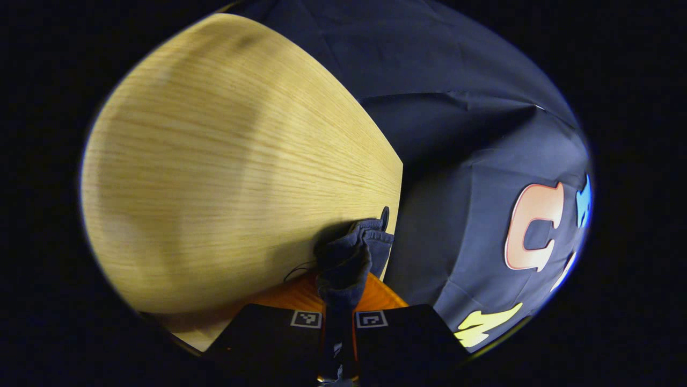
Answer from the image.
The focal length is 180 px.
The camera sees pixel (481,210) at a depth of 0.326 m.
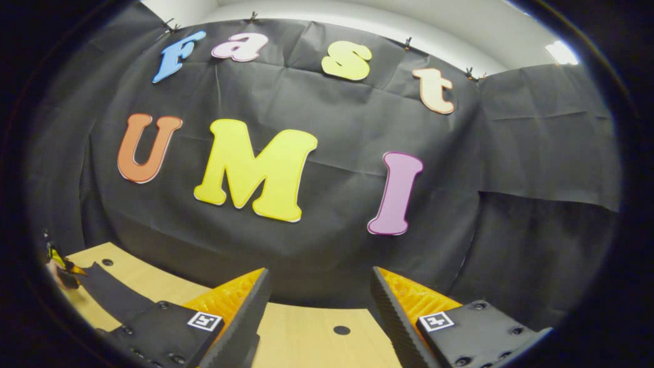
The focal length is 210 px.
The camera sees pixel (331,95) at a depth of 0.614 m.
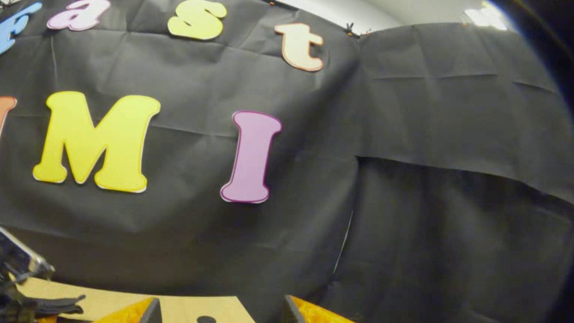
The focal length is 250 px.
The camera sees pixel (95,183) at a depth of 0.478 m.
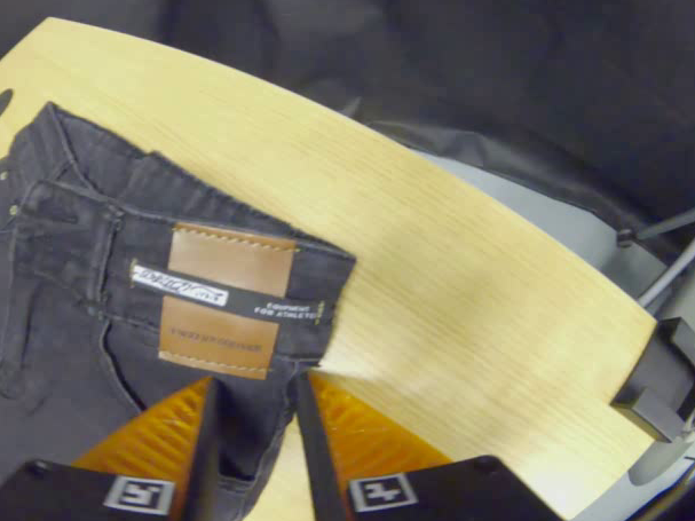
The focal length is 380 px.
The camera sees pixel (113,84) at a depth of 0.202 m.
